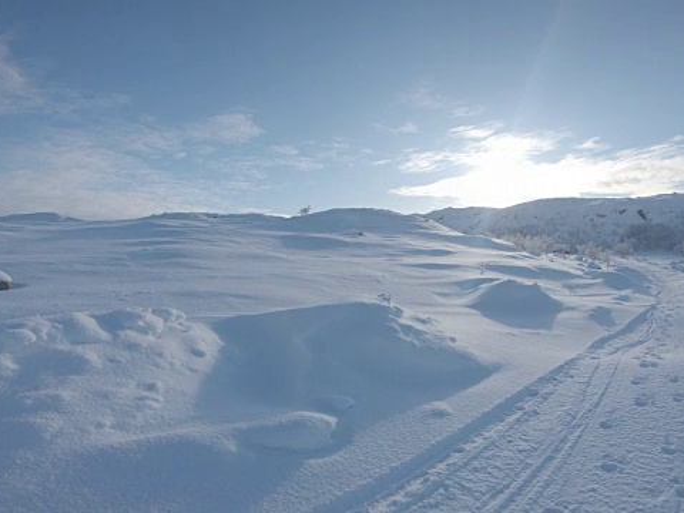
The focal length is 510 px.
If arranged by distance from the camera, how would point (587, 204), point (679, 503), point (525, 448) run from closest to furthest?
point (679, 503) → point (525, 448) → point (587, 204)

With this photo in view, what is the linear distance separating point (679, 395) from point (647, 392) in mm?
287

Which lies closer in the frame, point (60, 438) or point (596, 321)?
point (60, 438)

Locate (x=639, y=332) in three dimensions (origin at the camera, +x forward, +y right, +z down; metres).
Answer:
(8.36, 5.09, 1.31)

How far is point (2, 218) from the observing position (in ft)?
82.7

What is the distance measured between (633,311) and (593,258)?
54.6 ft

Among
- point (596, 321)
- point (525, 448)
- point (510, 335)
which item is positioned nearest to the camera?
point (525, 448)

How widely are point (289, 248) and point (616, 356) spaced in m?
12.4

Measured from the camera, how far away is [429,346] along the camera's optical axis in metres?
6.33

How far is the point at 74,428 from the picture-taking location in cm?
381

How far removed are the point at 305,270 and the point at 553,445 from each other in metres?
8.46

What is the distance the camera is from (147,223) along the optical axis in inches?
824

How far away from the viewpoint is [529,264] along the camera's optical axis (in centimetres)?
1762

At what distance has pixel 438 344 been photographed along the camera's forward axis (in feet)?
21.2

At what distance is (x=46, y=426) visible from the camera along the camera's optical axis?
374 centimetres

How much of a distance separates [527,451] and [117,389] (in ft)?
11.2

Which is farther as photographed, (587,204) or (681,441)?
(587,204)

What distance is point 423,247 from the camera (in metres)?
20.6

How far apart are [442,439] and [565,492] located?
1069mm

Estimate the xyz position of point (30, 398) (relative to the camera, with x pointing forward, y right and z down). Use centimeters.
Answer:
(403, -235, 108)

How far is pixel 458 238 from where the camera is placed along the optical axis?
83.2 ft

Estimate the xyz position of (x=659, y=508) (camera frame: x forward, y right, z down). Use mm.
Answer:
(3122, 2032, 1613)

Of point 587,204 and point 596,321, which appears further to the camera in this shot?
point 587,204
